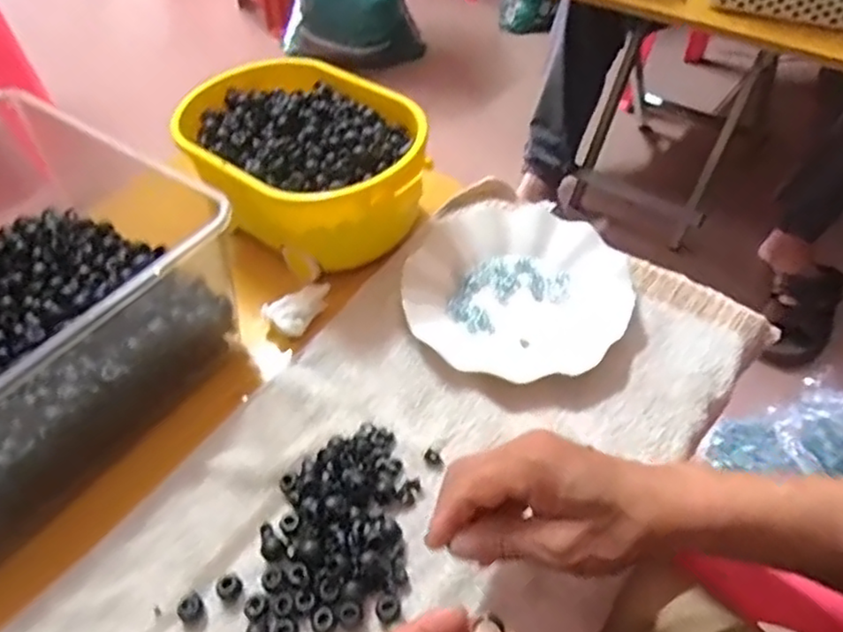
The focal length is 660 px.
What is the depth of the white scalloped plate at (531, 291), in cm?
55.3
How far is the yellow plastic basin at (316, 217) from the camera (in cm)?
60.1
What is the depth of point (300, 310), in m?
0.54
